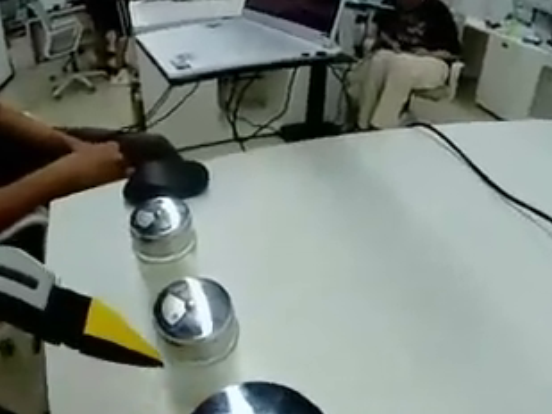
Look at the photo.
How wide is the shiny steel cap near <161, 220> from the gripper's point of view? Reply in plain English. Close to 43 mm.
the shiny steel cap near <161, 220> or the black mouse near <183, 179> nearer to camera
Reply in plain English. The shiny steel cap is the nearer one.
